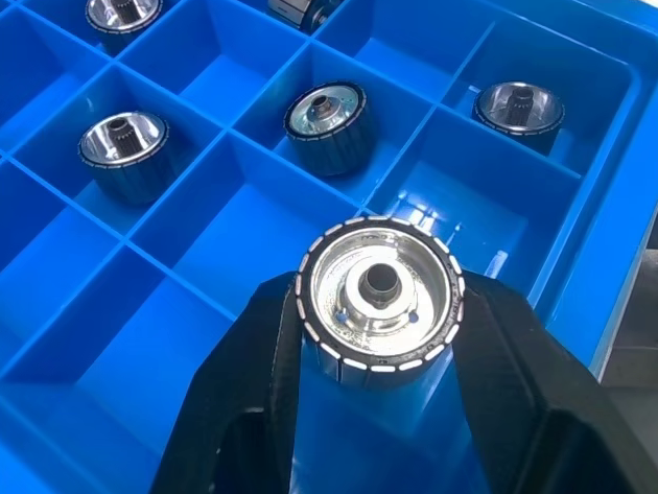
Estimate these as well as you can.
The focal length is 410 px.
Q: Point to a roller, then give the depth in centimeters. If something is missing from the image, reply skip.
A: <379, 299>, 9.2 centimetres
